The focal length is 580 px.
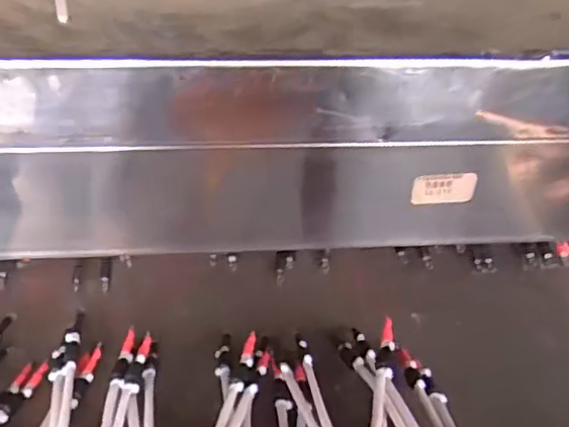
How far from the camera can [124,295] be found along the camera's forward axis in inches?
28.79

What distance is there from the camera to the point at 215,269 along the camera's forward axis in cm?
74.8

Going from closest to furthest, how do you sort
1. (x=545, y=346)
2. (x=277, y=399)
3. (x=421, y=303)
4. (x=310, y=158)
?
1. (x=310, y=158)
2. (x=277, y=399)
3. (x=545, y=346)
4. (x=421, y=303)

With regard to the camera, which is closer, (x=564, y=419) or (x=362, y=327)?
(x=564, y=419)

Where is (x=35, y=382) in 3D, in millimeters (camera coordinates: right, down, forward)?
(-239, 163, 533)

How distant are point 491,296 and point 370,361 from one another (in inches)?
10.41

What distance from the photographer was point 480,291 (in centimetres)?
80.0

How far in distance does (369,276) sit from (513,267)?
0.229 meters

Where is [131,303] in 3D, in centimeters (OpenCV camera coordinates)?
(-19.5, 11.5, 72.5)

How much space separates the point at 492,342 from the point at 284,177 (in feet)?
1.192

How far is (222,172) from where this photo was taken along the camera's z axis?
1.600ft

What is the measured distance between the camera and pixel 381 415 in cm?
52.3

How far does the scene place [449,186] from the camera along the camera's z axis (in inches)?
7.45

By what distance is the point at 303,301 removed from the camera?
0.749 metres

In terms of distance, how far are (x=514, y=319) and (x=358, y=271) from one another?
0.191 metres

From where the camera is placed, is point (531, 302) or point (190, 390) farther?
point (531, 302)

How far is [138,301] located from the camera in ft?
2.396

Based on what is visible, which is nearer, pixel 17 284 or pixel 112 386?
pixel 112 386

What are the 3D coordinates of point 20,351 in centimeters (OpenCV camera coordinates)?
(-29.3, 15.4, 61.4)

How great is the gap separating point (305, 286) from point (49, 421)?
0.389 meters

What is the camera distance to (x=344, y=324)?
0.712 meters

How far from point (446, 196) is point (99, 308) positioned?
59.7 centimetres

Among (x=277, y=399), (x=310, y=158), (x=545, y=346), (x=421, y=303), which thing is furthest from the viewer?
(x=421, y=303)
